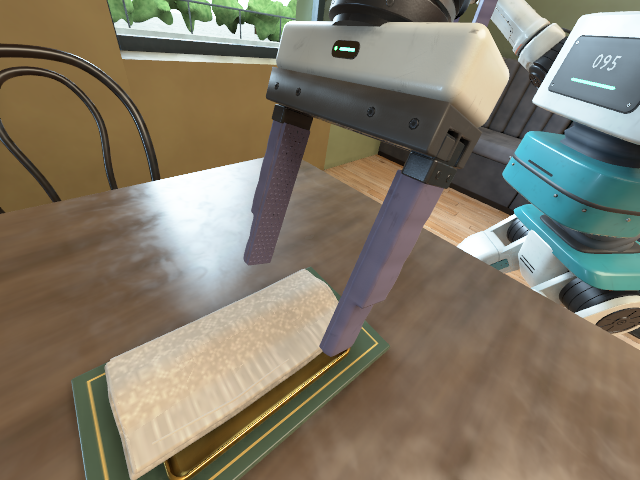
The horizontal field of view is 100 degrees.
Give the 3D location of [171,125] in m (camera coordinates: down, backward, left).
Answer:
(-0.588, -1.387, 0.763)

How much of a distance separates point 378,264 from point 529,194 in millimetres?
649

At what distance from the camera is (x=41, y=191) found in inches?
45.94

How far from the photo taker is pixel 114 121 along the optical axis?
3.989 feet

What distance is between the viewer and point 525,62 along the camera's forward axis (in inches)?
27.38

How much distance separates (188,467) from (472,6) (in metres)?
3.457

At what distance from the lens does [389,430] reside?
249 millimetres

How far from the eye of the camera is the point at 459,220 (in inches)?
81.92

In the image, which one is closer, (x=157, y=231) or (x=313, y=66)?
(x=313, y=66)

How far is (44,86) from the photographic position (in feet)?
3.330

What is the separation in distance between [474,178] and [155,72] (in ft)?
7.781

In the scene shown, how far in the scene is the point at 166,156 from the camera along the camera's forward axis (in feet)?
4.754

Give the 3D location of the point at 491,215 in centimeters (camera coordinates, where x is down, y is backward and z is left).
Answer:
(-20.1, -221.7, -140.8)

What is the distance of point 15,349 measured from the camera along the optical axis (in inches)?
10.16

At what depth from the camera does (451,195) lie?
2.408 m

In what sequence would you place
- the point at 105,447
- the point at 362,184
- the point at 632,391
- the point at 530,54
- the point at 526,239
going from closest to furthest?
the point at 105,447, the point at 632,391, the point at 530,54, the point at 526,239, the point at 362,184

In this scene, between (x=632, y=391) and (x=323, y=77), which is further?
(x=632, y=391)

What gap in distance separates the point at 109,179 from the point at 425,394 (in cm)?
94.6

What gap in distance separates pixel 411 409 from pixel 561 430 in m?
0.153

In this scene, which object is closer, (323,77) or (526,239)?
(323,77)

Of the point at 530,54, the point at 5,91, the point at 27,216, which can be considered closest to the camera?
the point at 27,216

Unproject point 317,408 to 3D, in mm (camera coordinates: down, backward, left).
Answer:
(154, -247, 2)

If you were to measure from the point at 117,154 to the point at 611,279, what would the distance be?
1814 millimetres
